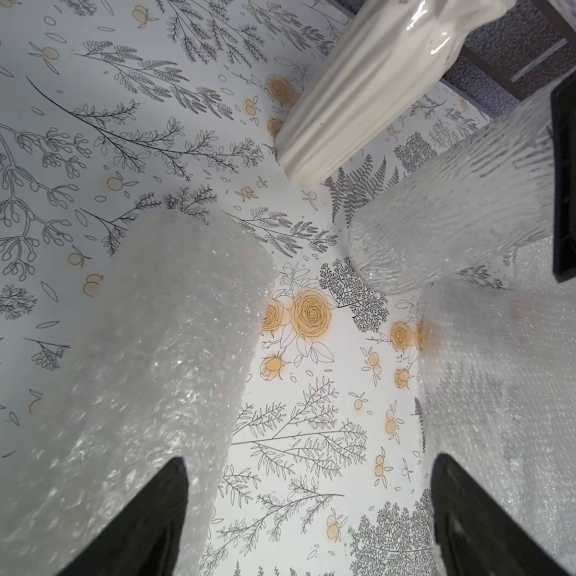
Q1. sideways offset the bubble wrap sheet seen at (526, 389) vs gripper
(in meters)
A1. right by 0.279 m

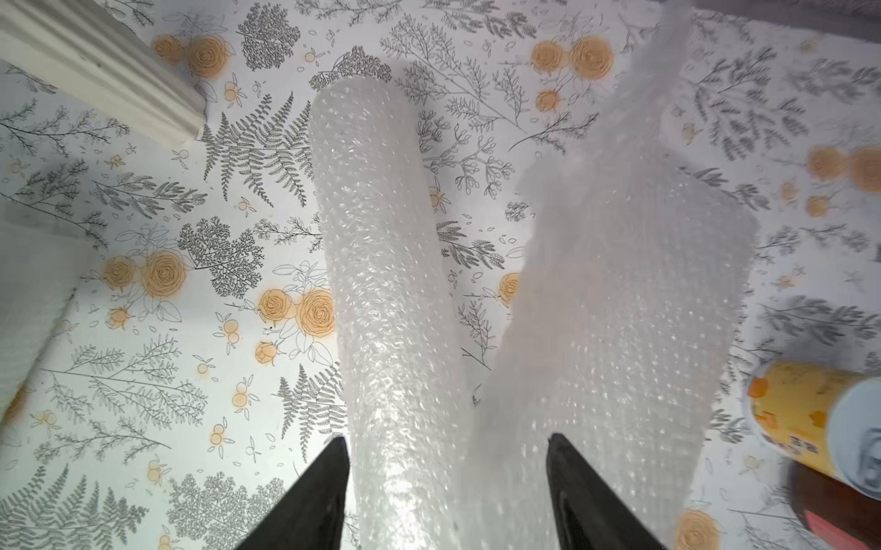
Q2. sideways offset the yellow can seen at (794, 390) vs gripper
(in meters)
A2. right by 0.257 m

